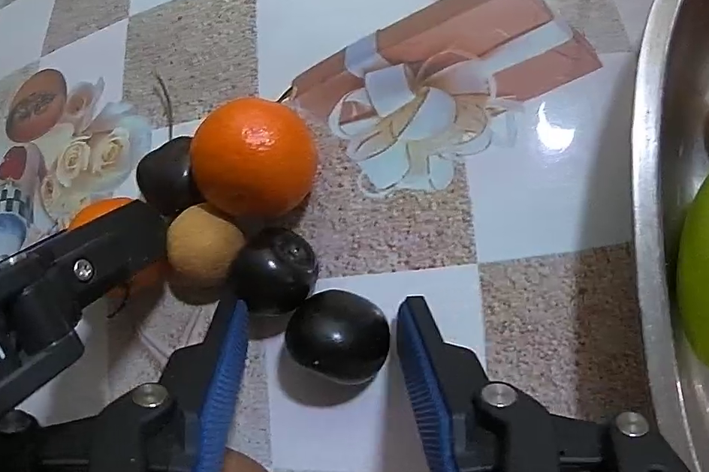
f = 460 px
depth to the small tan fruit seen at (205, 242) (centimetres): 13.3
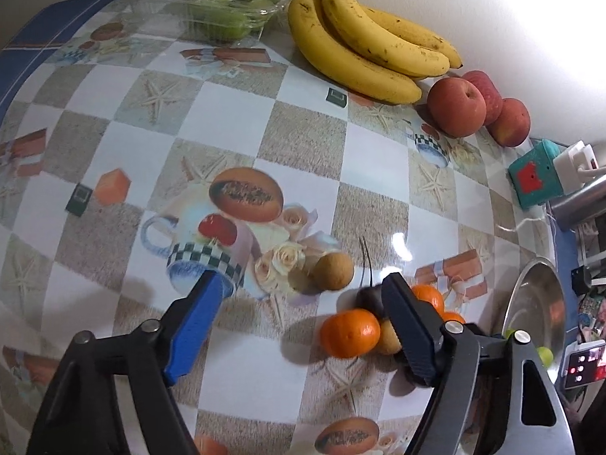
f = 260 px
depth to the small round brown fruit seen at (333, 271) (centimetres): 15.7
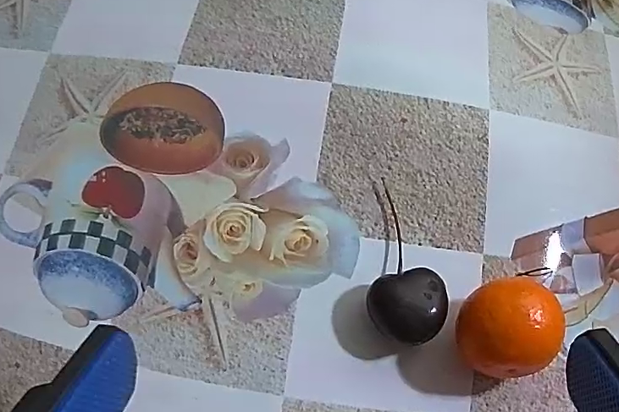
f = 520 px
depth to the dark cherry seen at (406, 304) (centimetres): 16.5
